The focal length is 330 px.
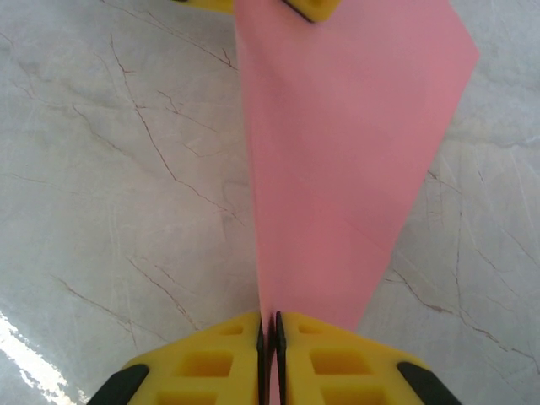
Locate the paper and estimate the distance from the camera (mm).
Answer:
(337, 169), 131 mm

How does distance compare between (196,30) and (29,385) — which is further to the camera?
(196,30)

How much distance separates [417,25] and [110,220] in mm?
157

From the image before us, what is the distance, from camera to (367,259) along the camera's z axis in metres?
0.128

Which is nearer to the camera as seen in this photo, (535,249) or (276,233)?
(276,233)

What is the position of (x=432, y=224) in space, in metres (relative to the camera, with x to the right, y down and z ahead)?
(0.068, 0.008, 0.136)

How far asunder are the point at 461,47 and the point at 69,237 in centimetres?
18.5

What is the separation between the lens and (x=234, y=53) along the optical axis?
13.3 centimetres

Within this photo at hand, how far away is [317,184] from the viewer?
129mm

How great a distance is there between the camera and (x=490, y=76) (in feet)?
0.510

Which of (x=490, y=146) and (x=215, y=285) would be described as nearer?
(x=215, y=285)

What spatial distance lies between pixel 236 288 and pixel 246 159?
4.8 cm

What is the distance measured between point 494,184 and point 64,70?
0.180 metres

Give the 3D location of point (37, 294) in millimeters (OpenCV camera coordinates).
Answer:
(-73, 29, 105)

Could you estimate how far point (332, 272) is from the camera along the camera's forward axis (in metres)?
0.124

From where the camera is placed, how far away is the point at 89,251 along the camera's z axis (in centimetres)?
11.0

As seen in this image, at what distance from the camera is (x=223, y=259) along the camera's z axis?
0.385ft

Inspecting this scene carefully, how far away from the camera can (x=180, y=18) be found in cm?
13.1
